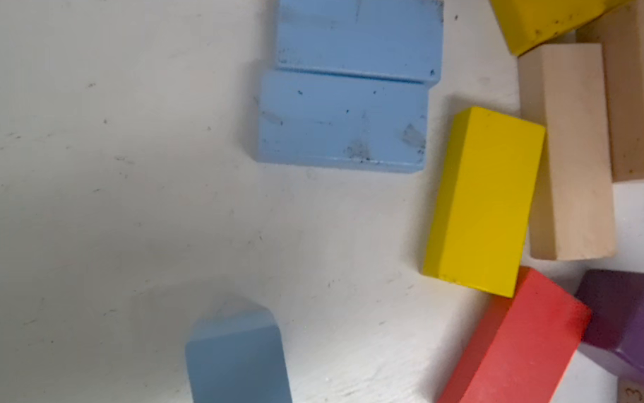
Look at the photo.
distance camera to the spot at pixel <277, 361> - 145 mm
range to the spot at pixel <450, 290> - 189 mm
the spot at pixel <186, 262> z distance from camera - 168 mm
